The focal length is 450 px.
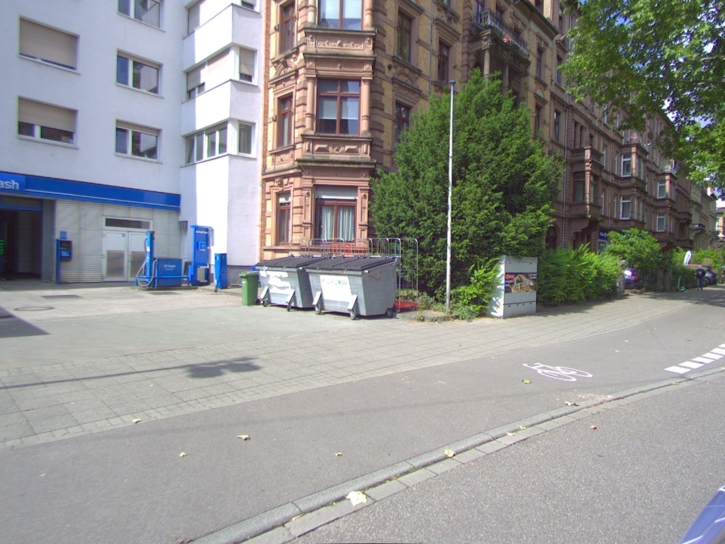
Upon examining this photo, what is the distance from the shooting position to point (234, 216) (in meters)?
17.9

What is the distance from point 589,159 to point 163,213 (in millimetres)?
26918

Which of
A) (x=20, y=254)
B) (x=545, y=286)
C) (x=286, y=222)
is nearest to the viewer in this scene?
(x=545, y=286)

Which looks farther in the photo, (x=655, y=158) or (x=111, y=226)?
(x=655, y=158)

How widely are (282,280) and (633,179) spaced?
39.0m

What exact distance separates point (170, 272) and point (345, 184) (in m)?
7.52

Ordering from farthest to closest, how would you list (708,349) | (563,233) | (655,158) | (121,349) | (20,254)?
(655,158) > (563,233) > (20,254) > (708,349) > (121,349)

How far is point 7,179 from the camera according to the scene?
53.1 ft

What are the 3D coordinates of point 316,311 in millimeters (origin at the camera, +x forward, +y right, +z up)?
(11215, -1128, -947)

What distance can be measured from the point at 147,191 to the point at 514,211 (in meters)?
15.6

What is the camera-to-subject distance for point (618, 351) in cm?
804

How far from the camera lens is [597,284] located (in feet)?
57.7

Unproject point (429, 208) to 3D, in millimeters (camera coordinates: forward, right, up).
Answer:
(11000, 1652, 1507)

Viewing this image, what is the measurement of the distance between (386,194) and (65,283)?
13450 mm

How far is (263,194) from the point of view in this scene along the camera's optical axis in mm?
18318

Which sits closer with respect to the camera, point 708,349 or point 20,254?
point 708,349

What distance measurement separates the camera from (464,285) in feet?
37.6

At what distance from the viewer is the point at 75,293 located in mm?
14882

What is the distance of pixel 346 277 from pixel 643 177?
40610 mm

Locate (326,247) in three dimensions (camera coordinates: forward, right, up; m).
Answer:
(15.53, -1.25, 0.80)

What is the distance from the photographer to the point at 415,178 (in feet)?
40.1

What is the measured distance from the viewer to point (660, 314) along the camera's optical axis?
13.5 m
